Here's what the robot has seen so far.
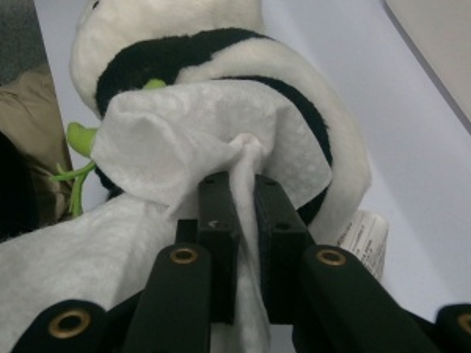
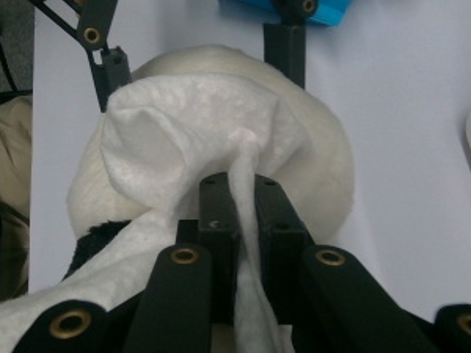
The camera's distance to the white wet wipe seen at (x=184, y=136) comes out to 10.8 cm.
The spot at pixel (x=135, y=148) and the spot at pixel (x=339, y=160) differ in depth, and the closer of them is the spot at pixel (x=135, y=148).
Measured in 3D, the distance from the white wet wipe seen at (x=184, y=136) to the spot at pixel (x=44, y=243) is 15.6 cm.
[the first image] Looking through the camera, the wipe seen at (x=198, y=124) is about 11.7 cm away.
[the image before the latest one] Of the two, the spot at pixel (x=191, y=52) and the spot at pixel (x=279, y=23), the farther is the spot at pixel (x=279, y=23).
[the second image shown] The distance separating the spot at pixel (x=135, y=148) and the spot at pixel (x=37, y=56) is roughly 21.1 cm.
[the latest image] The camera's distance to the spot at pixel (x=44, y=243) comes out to 20.8 cm.
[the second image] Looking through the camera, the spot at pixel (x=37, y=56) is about 25.6 cm away.
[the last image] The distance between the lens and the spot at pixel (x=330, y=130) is 15.5 cm.
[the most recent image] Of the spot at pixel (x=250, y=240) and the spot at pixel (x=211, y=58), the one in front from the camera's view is the spot at pixel (x=250, y=240).
